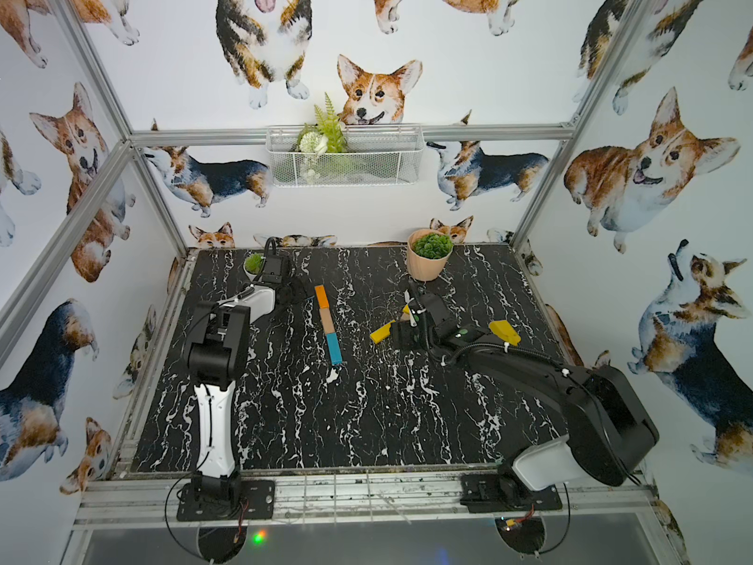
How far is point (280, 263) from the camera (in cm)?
87.3
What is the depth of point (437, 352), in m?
0.665
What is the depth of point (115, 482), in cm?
81.7
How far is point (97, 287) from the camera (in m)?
0.800
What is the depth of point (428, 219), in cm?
119.2
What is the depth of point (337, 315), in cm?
106.3
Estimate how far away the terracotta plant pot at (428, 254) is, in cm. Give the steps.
Edges: (406, 254), (451, 254)
True span ≈ 13.4 cm
Span in the image = 451 − 406 = 45 px
Focal length ≈ 350 px
Depth = focal length × true span ÷ span in the image = 350 × 13.4 ÷ 45 = 104.2 cm
